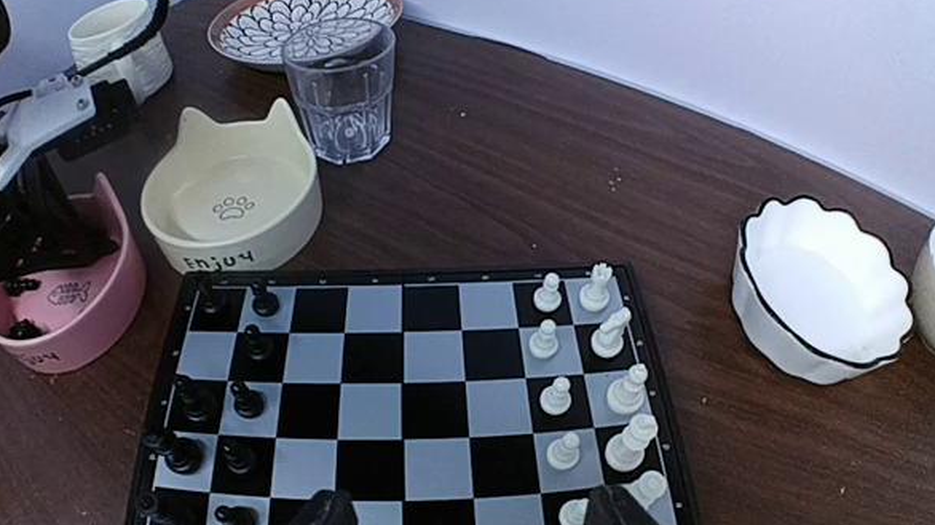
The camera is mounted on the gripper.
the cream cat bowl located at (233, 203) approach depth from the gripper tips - 0.278 m
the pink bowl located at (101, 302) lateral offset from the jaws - Left 0.216 m
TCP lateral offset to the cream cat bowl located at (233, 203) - Left 0.167 m
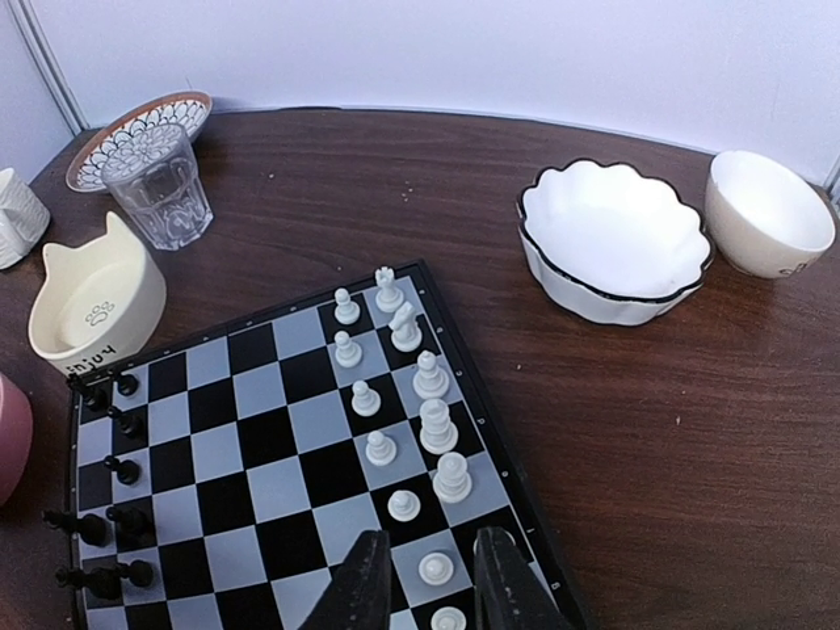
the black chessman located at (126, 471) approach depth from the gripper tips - 0.093 m
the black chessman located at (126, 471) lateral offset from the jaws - Left 0.180 m
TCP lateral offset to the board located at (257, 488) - Left 0.092 m
